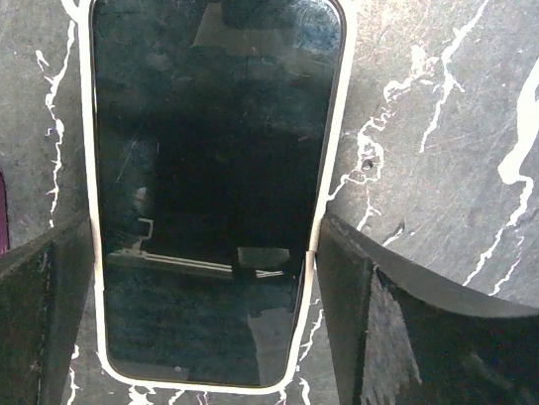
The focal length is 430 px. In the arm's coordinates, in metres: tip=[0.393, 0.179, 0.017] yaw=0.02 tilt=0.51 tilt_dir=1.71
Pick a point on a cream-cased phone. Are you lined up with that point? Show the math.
Cream-cased phone: pixel (219, 176)
Where the gripper would land: (205, 222)
Error right in the picture ≈ 0.005 m
Error up in the picture ≈ 0.021 m
Picture right, in the arm's axes = (cos(yaw), sin(yaw)) = (cos(0.02), sin(0.02)) = (1.000, 0.020)
Picture up, in the arm's axes = (-sin(yaw), cos(yaw)) = (-0.020, 1.000)
Move = error right × picture right + error up × picture up = 0.005 × (1.000, 0.020) + 0.021 × (-0.020, 1.000) = (0.005, 0.021) m
Target = tip + move = (0.393, 0.179) + (0.005, 0.021) = (0.398, 0.200) m
Distance to move = √(0.005² + 0.021²) = 0.022 m
Lined up (within 0.02 m)? 0.022 ≥ 0.02, so no
